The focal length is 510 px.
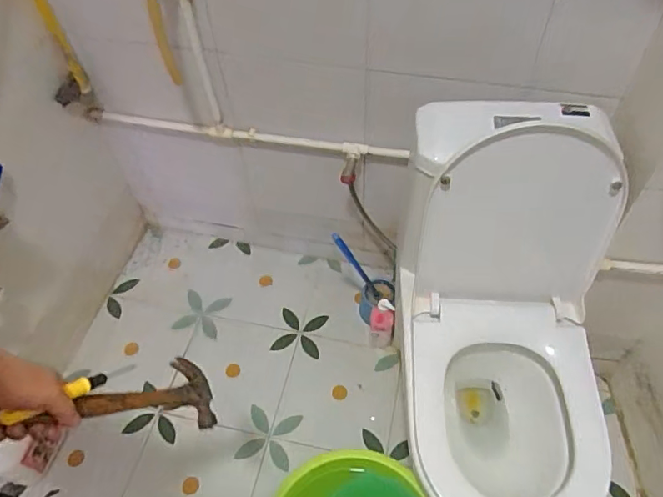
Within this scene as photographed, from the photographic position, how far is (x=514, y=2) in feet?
2.824

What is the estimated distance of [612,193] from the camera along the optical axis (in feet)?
2.636

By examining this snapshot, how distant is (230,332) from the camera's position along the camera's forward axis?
1432 mm

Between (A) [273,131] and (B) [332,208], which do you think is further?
(B) [332,208]

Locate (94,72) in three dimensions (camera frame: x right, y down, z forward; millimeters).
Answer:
(-542, -404, 1188)

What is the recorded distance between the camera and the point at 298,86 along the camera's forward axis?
1.148 meters

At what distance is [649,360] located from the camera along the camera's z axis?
1.133 m

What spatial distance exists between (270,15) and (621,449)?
129.4cm

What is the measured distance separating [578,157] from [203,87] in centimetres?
81.1

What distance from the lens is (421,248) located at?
41.99 inches

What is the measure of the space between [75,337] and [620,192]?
1299 mm

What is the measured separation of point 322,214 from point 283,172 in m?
0.164

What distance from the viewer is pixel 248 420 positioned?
1.306 m

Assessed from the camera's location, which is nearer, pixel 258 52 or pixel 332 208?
pixel 258 52

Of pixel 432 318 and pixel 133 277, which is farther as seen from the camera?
pixel 133 277

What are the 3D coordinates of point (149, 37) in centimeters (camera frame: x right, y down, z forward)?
(-37.6, -43.8, 107.0)

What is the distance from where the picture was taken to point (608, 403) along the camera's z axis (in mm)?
1245

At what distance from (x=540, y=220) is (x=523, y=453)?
0.508 meters

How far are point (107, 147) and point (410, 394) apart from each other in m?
1.008

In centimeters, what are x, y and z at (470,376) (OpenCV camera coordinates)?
(31.0, 28.5, 112.2)

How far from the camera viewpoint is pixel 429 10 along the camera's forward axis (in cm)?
92.6

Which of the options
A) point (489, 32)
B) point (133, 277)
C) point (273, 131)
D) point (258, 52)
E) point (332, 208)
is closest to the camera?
point (489, 32)

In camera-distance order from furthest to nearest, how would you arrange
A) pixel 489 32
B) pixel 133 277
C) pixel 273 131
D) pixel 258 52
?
pixel 133 277
pixel 273 131
pixel 258 52
pixel 489 32
